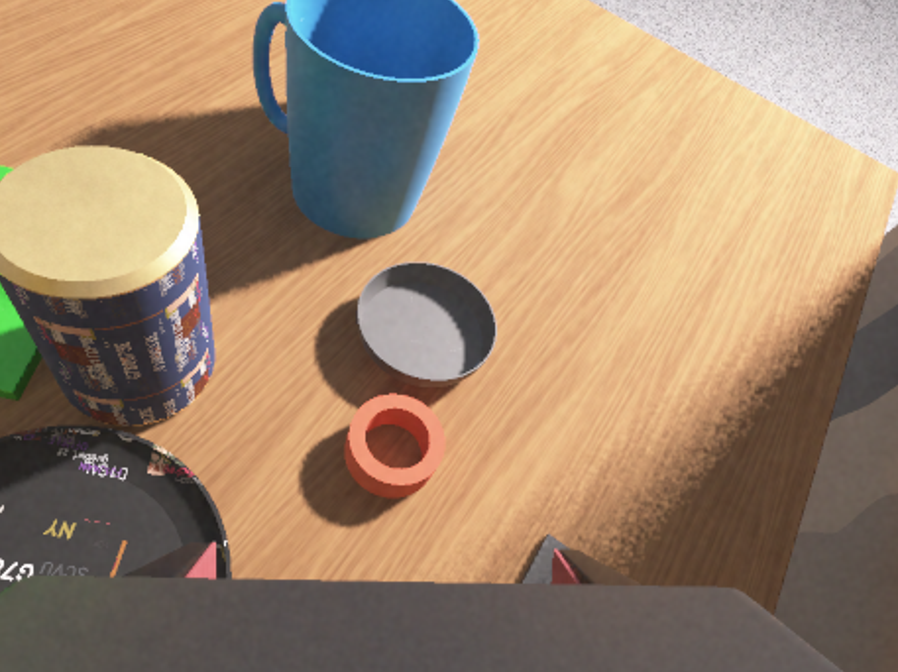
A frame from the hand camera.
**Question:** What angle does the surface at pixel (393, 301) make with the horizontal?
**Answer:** 0°

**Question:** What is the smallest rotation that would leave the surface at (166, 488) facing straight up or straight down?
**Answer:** 18°

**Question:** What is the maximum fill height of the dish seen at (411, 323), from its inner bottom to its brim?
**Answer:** 0.014m

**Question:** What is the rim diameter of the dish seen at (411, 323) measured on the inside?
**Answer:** 0.077m

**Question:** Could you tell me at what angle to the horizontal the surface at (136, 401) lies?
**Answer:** 90°

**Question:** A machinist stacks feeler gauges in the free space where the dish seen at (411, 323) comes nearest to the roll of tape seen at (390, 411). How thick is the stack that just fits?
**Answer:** 0.013m

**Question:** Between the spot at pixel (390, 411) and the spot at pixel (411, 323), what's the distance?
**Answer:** 0.066m

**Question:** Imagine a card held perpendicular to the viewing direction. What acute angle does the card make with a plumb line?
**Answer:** 53°

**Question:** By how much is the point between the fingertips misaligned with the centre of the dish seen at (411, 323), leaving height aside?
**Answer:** 0.163m

